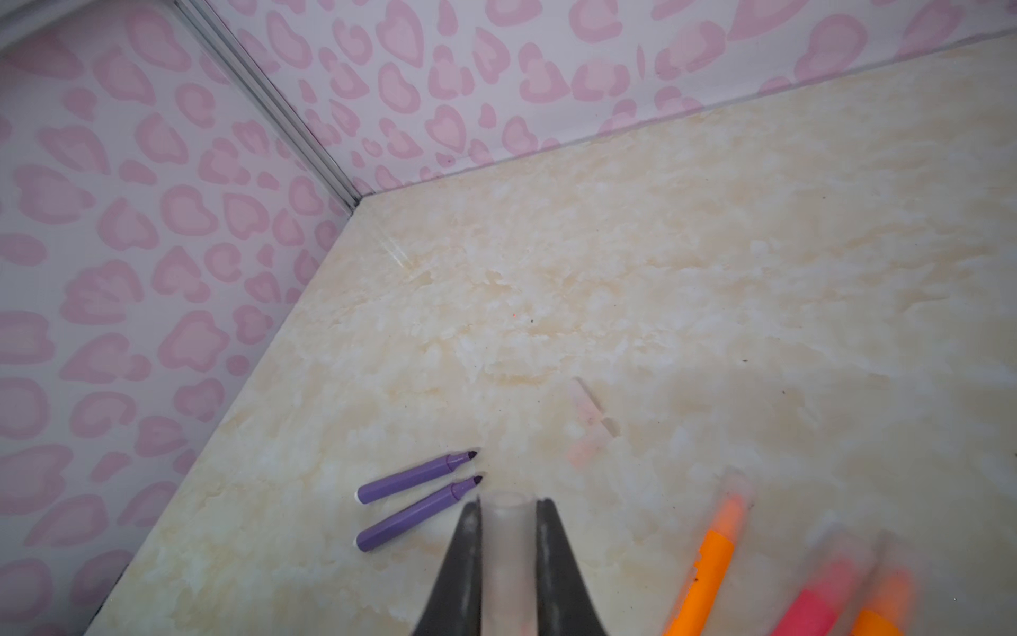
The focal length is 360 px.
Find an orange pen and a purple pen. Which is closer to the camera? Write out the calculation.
Orange pen: pixel (884, 617), depth: about 16.7 cm
Purple pen: pixel (439, 467), depth: about 30.8 cm
Compare the depths: 16.7 < 30.8
Closer to the camera: orange pen
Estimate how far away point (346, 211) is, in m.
0.776
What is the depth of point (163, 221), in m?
0.519
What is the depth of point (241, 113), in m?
0.604
